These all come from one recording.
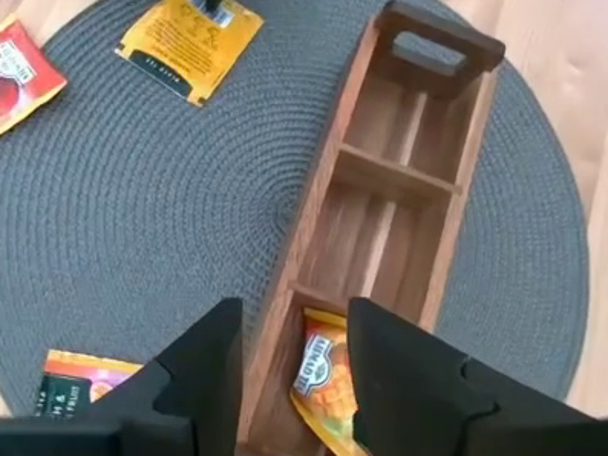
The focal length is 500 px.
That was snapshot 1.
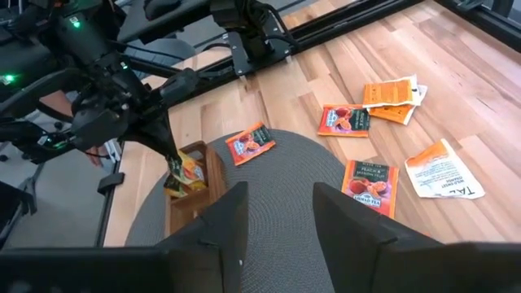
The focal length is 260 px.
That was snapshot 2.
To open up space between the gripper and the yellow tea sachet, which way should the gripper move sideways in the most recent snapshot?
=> left
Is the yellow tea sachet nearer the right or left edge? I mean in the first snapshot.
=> left
